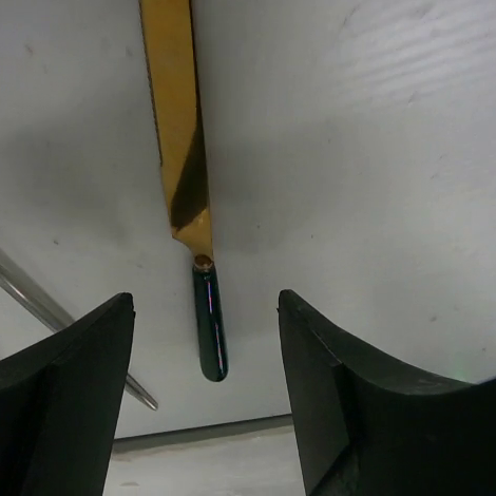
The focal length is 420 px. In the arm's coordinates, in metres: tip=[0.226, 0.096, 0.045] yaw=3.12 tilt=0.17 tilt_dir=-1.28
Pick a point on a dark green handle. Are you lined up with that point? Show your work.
Dark green handle: at (208, 298)
Going straight down, the gripper lands at: (209, 260)
Offset right in the picture ~ -0.002 m
Offset up in the picture ~ -0.020 m
Picture right, in the arm's axes = (cos(yaw), sin(yaw)) = (cos(3.12), sin(3.12)) = (-1.000, 0.022)
Picture up, in the arm's axes = (-sin(yaw), cos(yaw)) = (-0.022, -1.000)
Move = offset right * picture right + offset up * picture up = -0.002 * (-1.000, 0.022) + (-0.020) * (-0.022, -1.000) = (0.002, 0.020) m
Goal = tip + move = (0.226, 0.096) + (0.002, 0.020) = (0.228, 0.116) m
Distance to move = sqrt(0.002**2 + 0.020**2) = 0.02010 m
Lined up (within 0.02 m)? 0.02010 >= 0.02, so no
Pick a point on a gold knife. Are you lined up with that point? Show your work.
Gold knife: at (166, 7)
Going straight down, the gripper lands at: (209, 260)
Offset right in the picture ~ -0.007 m
Offset up in the picture ~ 0.090 m
Picture right, in the arm's axes = (cos(yaw), sin(yaw)) = (cos(3.12), sin(3.12)) = (-1.000, 0.022)
Picture up, in the arm's axes = (-sin(yaw), cos(yaw)) = (-0.022, -1.000)
Move = offset right * picture right + offset up * picture up = -0.007 * (-1.000, 0.022) + 0.090 * (-0.022, -1.000) = (0.005, -0.090) m
Goal = tip + move = (0.226, 0.096) + (0.005, -0.090) = (0.231, 0.006) m
Distance to move = sqrt(0.005**2 + (-0.090)**2) = 0.090 m
Lined up (within 0.02 m)? 0.090 >= 0.02, so no
